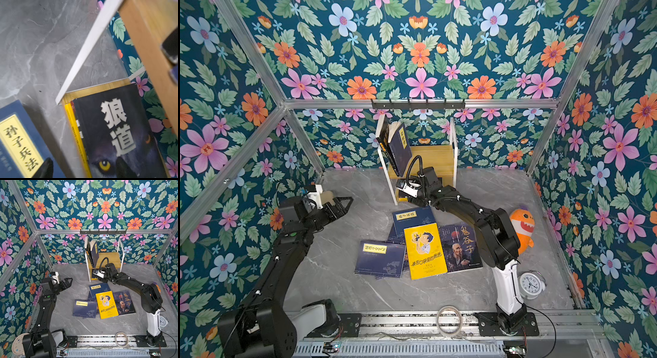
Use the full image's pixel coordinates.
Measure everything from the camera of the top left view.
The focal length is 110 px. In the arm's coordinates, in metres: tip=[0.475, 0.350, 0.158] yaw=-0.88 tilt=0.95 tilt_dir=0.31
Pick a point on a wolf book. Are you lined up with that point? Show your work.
Wolf book: pixel (120, 140)
Spot straight below the gripper: (47, 154)
Error right in the image ≈ 0.115 m
Error up in the image ≈ 0.021 m
Image right, in the arm's axes = (cos(yaw), sin(yaw)) = (cos(-0.88), sin(-0.88)) = (0.637, -0.771)
Image up, in the arm's axes = (-sin(yaw), cos(yaw)) = (0.771, 0.637)
Move = error right × image right + error up × image up = 0.115 × (0.637, -0.771) + 0.021 × (0.771, 0.637) = (0.089, -0.075) m
New position = tip + move = (0.475, 0.350) + (0.089, -0.075) = (0.564, 0.275) m
Distance to move = √(0.089² + (-0.075)²) = 0.116 m
Lined up (within 0.02 m)? 0.116 ≥ 0.02, so no
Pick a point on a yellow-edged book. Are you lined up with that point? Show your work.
Yellow-edged book: pixel (75, 129)
Spot straight below the gripper: (47, 154)
Error right in the image ≈ 0.034 m
Error up in the image ≈ 0.037 m
Image right, in the arm's axes = (cos(yaw), sin(yaw)) = (cos(-0.88), sin(-0.88)) = (0.637, -0.771)
Image up, in the arm's axes = (-sin(yaw), cos(yaw)) = (0.771, 0.637)
Move = error right × image right + error up × image up = 0.034 × (0.637, -0.771) + 0.037 × (0.771, 0.637) = (0.050, -0.003) m
New position = tip + move = (0.475, 0.350) + (0.050, -0.003) = (0.525, 0.347) m
Distance to move = √(0.050² + (-0.003)²) = 0.050 m
Lined up (within 0.02 m)? 0.050 ≥ 0.02, so no
